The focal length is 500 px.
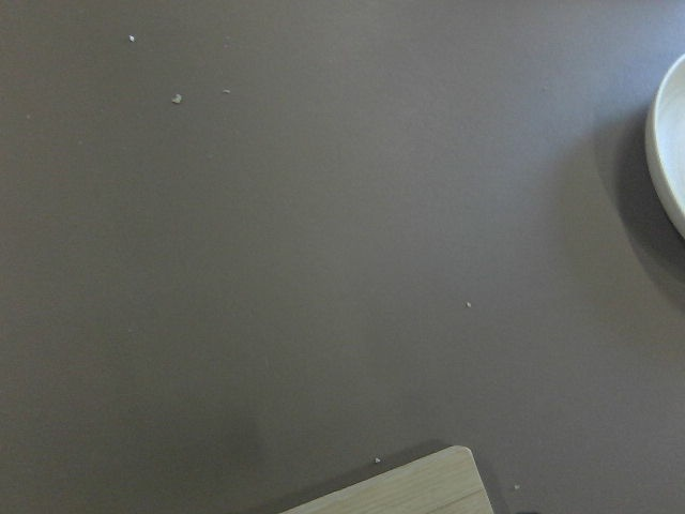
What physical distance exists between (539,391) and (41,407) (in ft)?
0.824

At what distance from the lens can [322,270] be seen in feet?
0.891

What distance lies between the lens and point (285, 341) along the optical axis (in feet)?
0.841

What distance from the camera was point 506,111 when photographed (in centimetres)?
32.8

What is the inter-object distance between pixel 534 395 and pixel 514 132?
166 millimetres

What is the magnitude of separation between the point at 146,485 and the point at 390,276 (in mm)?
157

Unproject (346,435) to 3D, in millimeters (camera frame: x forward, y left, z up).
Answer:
(248, -2, -87)

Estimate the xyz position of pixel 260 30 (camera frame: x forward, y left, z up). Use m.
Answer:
(0.310, 0.051, 0.143)

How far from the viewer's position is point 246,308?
0.258m

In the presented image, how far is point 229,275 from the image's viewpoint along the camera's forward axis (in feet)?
0.856

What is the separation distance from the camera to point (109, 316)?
24.3 cm

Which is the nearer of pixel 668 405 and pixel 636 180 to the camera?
pixel 668 405

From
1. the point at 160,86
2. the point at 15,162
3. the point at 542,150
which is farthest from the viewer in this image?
the point at 542,150

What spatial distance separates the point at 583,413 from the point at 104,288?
263 mm

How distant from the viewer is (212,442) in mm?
236

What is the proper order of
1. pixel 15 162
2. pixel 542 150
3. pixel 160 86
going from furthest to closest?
1. pixel 542 150
2. pixel 160 86
3. pixel 15 162

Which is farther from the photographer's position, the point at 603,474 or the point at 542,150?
the point at 542,150

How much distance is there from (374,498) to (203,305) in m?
0.124

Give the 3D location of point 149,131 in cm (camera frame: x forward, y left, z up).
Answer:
(27.6, 10.7, 7.1)

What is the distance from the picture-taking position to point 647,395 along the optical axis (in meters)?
0.286

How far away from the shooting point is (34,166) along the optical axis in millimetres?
257

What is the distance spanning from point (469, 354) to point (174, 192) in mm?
183

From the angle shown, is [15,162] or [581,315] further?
[581,315]
